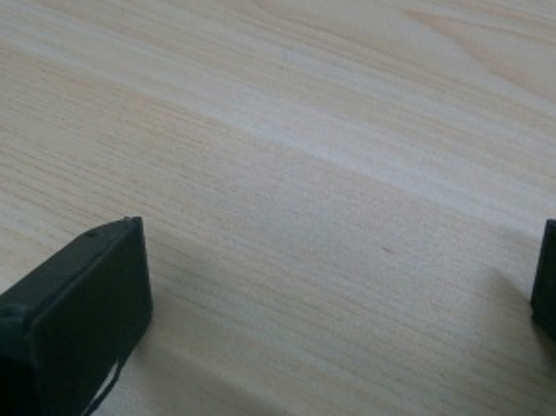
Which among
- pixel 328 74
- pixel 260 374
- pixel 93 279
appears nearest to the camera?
pixel 93 279

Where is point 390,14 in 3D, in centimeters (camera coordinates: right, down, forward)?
(4.0, -6.9, 14.6)

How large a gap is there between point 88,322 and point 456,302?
0.258 feet

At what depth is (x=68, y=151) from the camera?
0.417 feet

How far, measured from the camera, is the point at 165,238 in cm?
11.1

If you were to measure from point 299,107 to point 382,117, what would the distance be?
2.6 cm

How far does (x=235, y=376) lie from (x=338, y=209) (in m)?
0.05

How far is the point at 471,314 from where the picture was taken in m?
0.10

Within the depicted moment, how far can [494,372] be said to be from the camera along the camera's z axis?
9.1 centimetres

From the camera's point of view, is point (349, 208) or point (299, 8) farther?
point (299, 8)

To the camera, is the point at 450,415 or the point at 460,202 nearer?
the point at 450,415

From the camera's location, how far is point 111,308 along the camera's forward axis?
2.91 inches

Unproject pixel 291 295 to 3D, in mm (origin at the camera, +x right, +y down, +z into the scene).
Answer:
(3, 21, 102)

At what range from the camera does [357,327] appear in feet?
0.32

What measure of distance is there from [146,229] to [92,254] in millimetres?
45

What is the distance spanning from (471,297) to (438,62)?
78 millimetres

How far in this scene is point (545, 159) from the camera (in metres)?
0.12

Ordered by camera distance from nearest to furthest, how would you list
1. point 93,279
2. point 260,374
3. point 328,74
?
point 93,279 → point 260,374 → point 328,74

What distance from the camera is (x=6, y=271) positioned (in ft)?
0.37

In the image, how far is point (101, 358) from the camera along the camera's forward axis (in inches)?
2.85

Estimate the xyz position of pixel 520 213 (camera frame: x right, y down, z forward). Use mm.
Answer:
(65, 2, 108)

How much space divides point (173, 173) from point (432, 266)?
0.07m

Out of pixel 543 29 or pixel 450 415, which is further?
pixel 543 29
